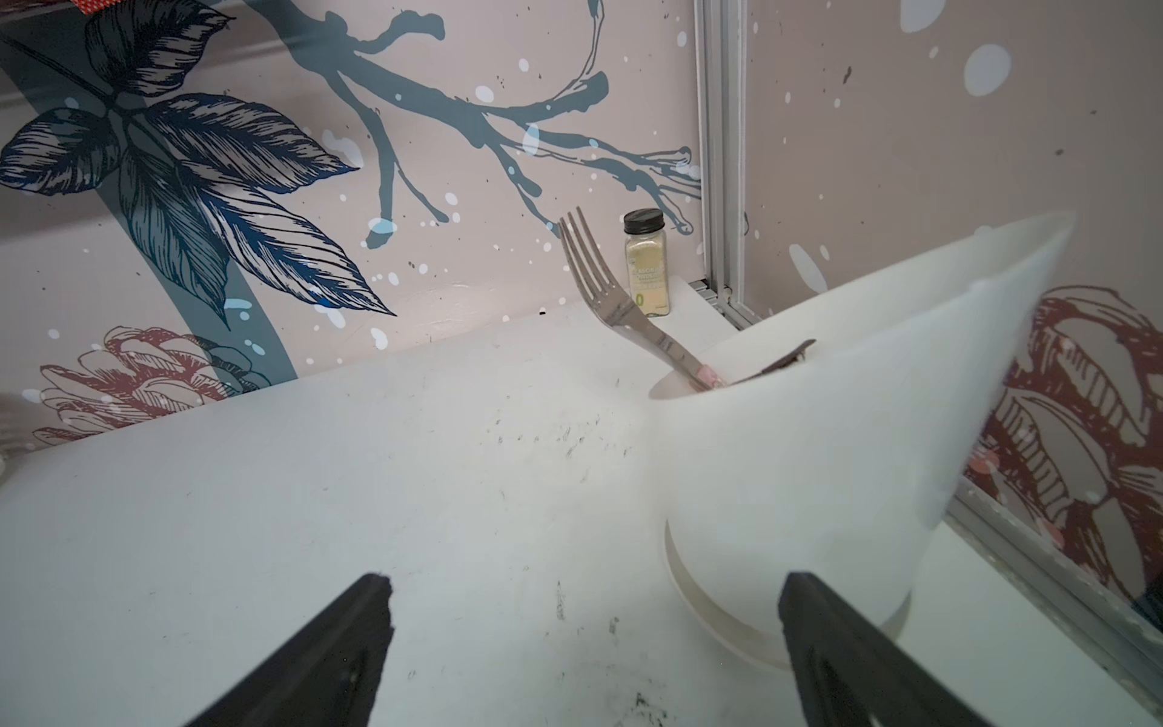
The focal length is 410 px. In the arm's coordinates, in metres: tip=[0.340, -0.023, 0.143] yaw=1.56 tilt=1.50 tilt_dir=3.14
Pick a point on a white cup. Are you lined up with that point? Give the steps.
White cup: pixel (819, 471)
Where the gripper would land if lowered straight down: below the picture
Error right in the picture ≈ 0.072 m
Error up in the picture ≈ 0.036 m
Picture right, in the arm's axes = (cos(yaw), sin(yaw)) = (cos(1.56), sin(1.56)) = (0.011, 1.000)
Picture up, in the arm's axes = (-sin(yaw), cos(yaw)) = (-1.000, 0.011)
Move = error right · picture right + error up · picture up = 0.072 · (0.011, 1.000) + 0.036 · (-1.000, 0.011) = (-0.035, 0.072) m
Goal = tip + move = (0.340, -0.023) + (-0.035, 0.072) = (0.305, 0.049) m
Distance to move = √((-0.035)² + 0.072²) = 0.080 m
Lined up (within 0.02 m)? 0.080 ≥ 0.02, so no
